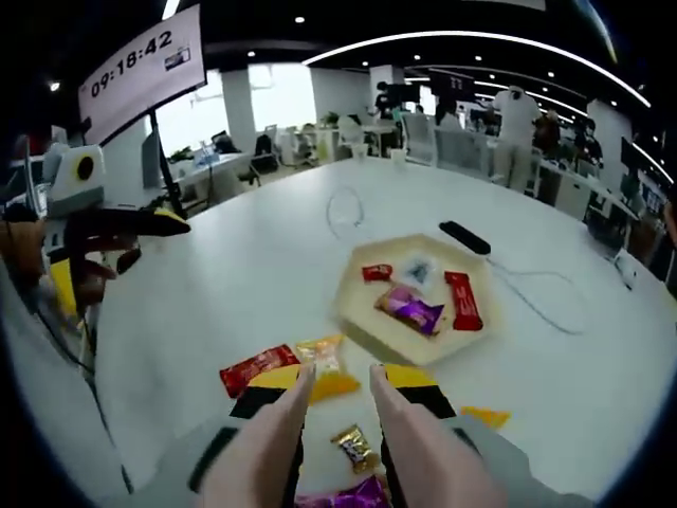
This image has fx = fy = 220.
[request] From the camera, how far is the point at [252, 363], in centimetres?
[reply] 20.2 centimetres
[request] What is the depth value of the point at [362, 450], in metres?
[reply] 0.135 metres
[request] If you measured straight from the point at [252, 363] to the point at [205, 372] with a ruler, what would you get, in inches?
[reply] 2.7 inches
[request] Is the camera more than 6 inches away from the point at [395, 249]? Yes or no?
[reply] Yes
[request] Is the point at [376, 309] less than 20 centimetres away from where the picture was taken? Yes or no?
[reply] No
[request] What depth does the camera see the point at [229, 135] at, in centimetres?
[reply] 359.1 centimetres
